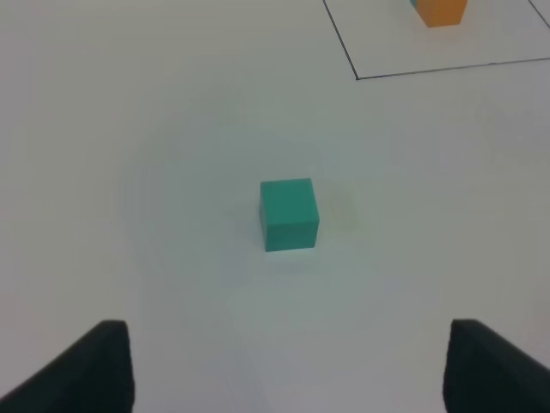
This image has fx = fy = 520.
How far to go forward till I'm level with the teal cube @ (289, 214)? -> 25.1 cm
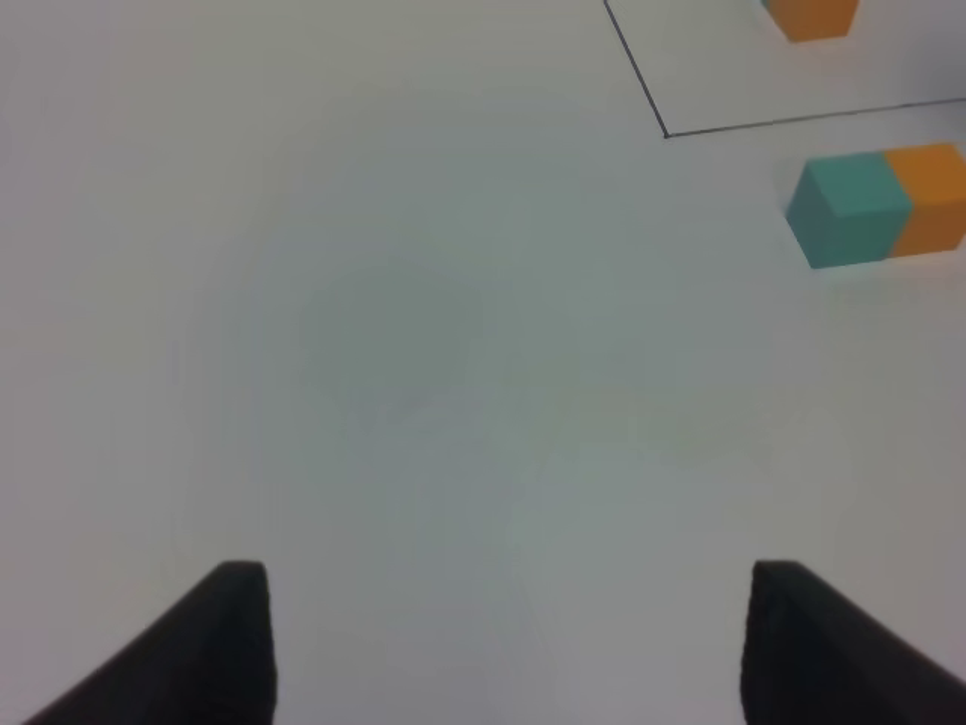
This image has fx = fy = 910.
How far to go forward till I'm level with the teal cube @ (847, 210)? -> 34.8 cm
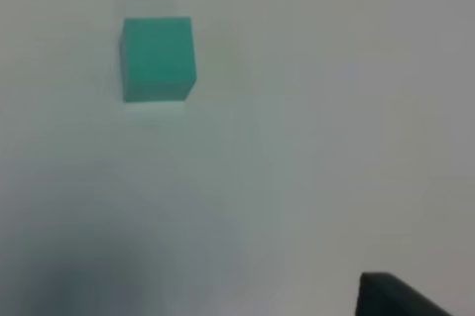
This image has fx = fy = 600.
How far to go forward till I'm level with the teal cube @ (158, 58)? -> 22.7 cm
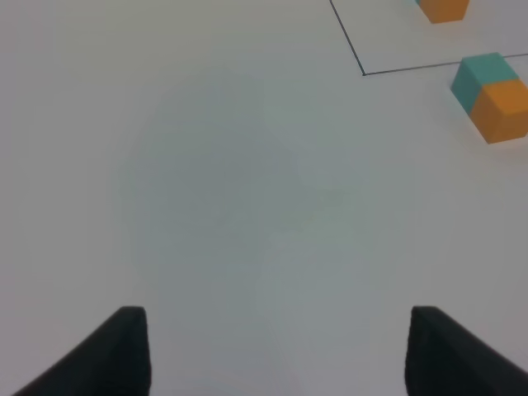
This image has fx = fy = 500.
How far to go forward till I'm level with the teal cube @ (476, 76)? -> 38.9 cm
